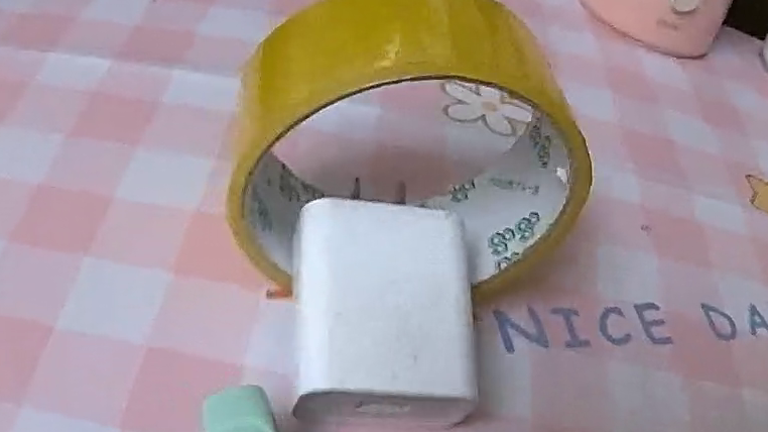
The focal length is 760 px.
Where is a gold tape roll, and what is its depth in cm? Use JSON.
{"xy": [399, 27], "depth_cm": 16.3}
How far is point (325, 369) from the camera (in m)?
0.174
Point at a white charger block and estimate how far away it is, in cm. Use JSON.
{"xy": [382, 274], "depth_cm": 18.4}
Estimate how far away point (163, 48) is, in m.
0.293
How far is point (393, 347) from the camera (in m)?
0.177
